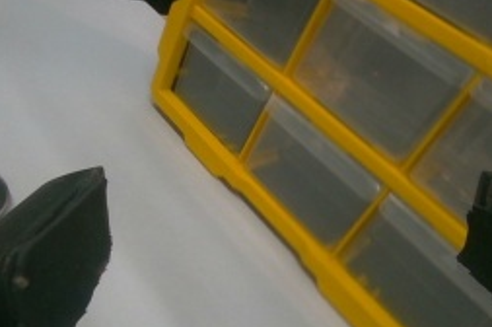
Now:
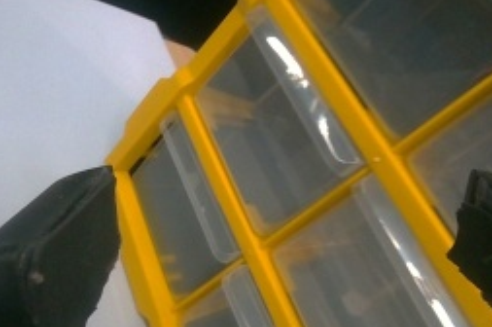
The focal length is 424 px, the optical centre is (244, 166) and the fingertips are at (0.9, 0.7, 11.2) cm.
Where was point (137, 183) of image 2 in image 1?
[181, 96]
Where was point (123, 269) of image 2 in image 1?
[189, 152]
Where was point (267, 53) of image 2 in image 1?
out of view
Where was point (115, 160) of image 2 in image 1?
[157, 83]
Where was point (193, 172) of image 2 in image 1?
[219, 54]
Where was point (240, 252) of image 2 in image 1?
[268, 85]
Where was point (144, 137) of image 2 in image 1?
[175, 50]
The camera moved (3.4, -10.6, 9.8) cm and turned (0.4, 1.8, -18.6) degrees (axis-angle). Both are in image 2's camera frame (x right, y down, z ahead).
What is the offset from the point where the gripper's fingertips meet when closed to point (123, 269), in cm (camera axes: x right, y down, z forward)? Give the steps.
Same point in image 1: (189, 152)
Lens distortion: small
Corrected for the turn = (189, 152) rotated by (-0.4, -1.8, 18.6) degrees = (183, 136)
Shift in y = 136 - 269 = -133 px
Pixels from centre = 136 - 166 = -30 px
Depth = (focal length * move down - pixels from centre * move ahead) / shift = (424 * (-10.6) - (-30) * 9.8) / (-133) = (-4494.4 - (-294)) / (-133) = -4200.4 / (-133) = 31.6 cm
Right of the camera = (x - centre x) * depth / focal length = (123 - 244) * 31.6 / 424 = -9.0 cm
Down from the camera = (y - centre y) * depth / focal length = (269 - 166) * 31.6 / 424 = 7.7 cm
Offset = (right, down, depth) - fingertips = (-9.0, 7.7, 31.6) - (0.9, 0.7, 11.2) = (-9.9, 7.0, 20.4) cm
Between the fingers? no
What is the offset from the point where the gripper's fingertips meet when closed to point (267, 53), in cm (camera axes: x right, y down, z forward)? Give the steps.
Same point in image 1: out of view, so can't triangulate
Depth by eye ≈ 23.8 cm
Right of the camera = (x - centre x) * depth / focal length = (267 - 244) * 23.8 / 424 = 1.3 cm
Down from the camera = (y - centre y) * depth / focal length = (53 - 166) * 23.8 / 424 = -6.3 cm
Offset = (right, down, depth) - fingertips = (1.3, -6.3, 23.8) - (0.9, 0.7, 11.2) = (0.4, -7.0, 12.6) cm
Between the fingers? no
